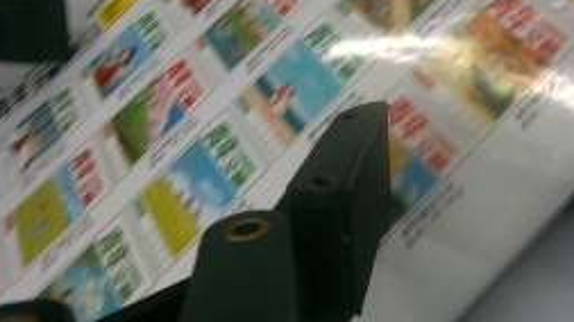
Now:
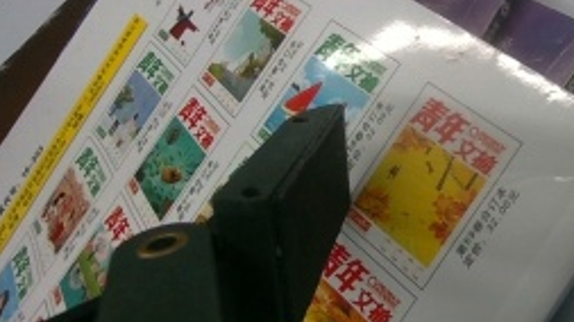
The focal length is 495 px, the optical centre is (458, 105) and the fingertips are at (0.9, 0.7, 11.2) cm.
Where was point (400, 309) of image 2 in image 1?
[568, 44]
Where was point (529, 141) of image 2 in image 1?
out of view
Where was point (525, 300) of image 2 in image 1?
out of view
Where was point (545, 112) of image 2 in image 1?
out of view
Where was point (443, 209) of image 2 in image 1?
out of view
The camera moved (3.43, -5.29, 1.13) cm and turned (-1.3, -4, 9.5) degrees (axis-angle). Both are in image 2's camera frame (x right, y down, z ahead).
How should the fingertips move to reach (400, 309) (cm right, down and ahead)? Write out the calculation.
In image 1: (568, 44)
Lens distortion: small
With the camera's turn undone = (568, 44) rotated by (1.3, 4, -9.5) degrees = (592, 11)
Shift in y = 11 - 309 = -298 px
Pixels from centre = 11 - 105 = -94 px
Depth = (focal length * move down - pixels from centre * move ahead) / shift = (495 * (-5.29) - (-94) * 1.13) / (-298) = (-2618.55 - (-106.22)) / (-298) = -2512.33 / (-298) = 8.4 cm
Right of the camera = (x - centre x) * depth / focal length = (400 - 458) * 8.4 / 495 = -1.0 cm
Down from the camera = (y - centre y) * depth / focal length = (309 - 105) * 8.4 / 495 = 3.5 cm
Offset = (right, down, depth) - fingertips = (-1.0, 3.5, 8.4) - (0.9, 0.7, 11.2) = (-1.9, 2.8, -2.8) cm
If I closed now, would that point be between the fingertips? no
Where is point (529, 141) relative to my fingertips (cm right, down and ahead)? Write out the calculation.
In image 1: out of view, so can't triangulate
Depth: about 9.1 cm
Right of the camera = (x - centre x) * depth / focal length = (529 - 458) * 9.1 / 495 = 1.3 cm
Down from the camera = (y - centre y) * depth / focal length = (141 - 105) * 9.1 / 495 = 0.7 cm
Offset = (right, down, depth) - fingertips = (1.3, 0.7, 9.1) - (0.9, 0.7, 11.2) = (0.4, 0.0, -2.1) cm
If I closed now, would that point be between the fingertips? yes
